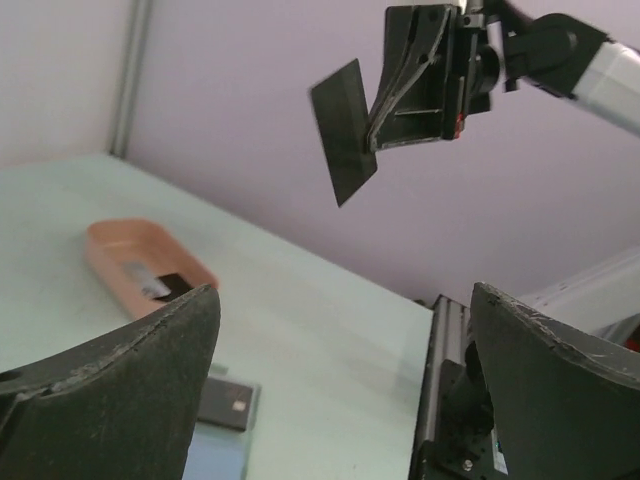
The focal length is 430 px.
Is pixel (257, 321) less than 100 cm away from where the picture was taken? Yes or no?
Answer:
Yes
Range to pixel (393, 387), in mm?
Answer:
~545 mm
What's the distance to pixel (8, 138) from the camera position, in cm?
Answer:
~68.5 cm
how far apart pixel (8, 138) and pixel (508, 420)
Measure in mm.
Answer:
~804 mm
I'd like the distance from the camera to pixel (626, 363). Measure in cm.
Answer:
~7.4 cm
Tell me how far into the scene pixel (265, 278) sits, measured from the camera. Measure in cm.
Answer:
~66.8 cm
